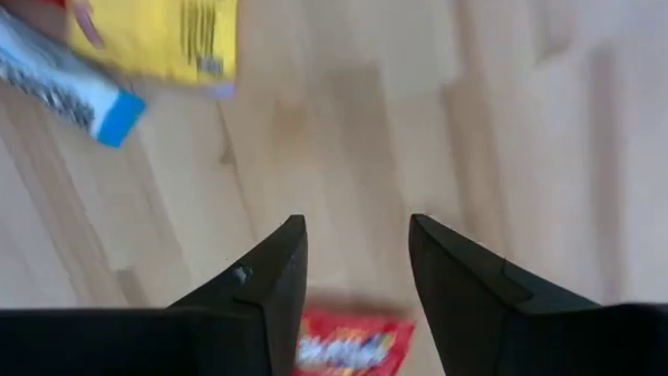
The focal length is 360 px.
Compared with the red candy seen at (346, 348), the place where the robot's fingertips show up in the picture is higher.
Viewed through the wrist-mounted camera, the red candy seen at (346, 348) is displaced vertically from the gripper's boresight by 12.1cm down.
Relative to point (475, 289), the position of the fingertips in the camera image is higher.
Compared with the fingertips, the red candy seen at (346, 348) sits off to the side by 0.2cm left.
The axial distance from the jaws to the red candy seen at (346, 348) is 7.2cm.
